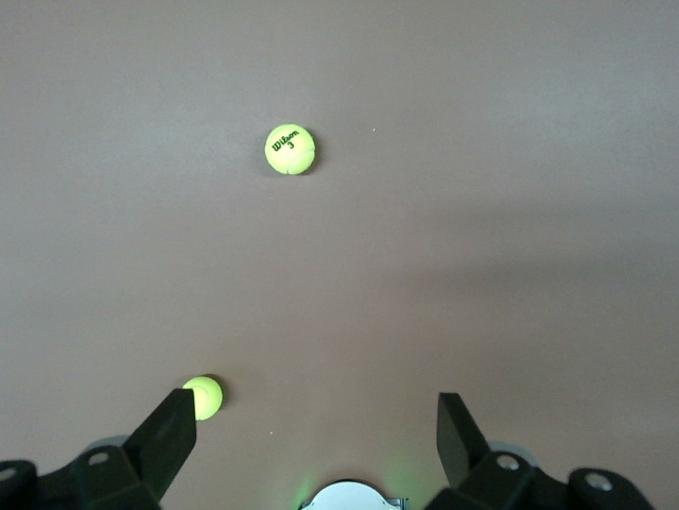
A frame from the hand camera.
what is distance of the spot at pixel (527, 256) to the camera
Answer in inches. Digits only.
25.0
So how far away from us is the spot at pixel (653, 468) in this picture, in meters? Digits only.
0.708
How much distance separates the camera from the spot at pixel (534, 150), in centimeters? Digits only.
60.0
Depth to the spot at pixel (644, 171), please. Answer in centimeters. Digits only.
60.2
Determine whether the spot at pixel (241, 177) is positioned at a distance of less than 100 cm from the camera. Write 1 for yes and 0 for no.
1
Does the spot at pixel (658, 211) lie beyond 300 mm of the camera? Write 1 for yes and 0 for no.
1
